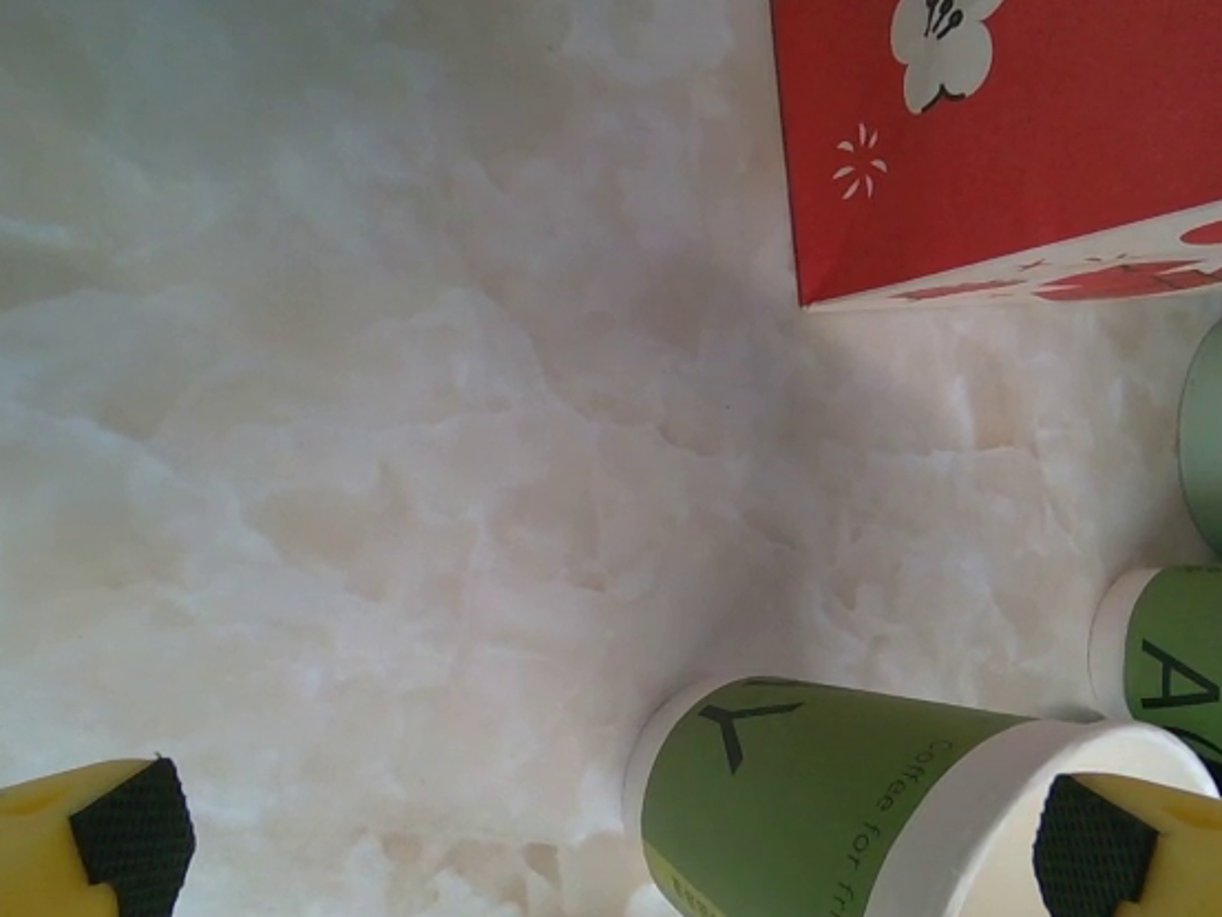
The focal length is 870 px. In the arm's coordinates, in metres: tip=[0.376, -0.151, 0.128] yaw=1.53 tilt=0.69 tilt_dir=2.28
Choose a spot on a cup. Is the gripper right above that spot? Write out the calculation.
Cup: pixel (865, 840)
Going straight down, the gripper lands at: (347, 646)
Gap right in the picture: about 0.065 m
Gap up in the picture: about -0.025 m
Picture right, in the arm's axes = (cos(yaw), sin(yaw)) = (cos(1.53), sin(1.53)) = (0.041, 0.999)
Picture up, in the arm's axes = (-sin(yaw), cos(yaw)) = (-0.999, 0.041)
Move = gap right * picture right + gap up * picture up = 0.065 * (0.041, 0.999) + (-0.025) * (-0.999, 0.041) = (0.028, 0.064) m
New position = tip + move = (0.376, -0.151) + (0.028, 0.064) = (0.404, -0.087) m
Distance to move = sqrt(0.028^2 + 0.064^2) = 0.070 m
Lined up (within 0.02 m)? 0.070 >= 0.02, so no
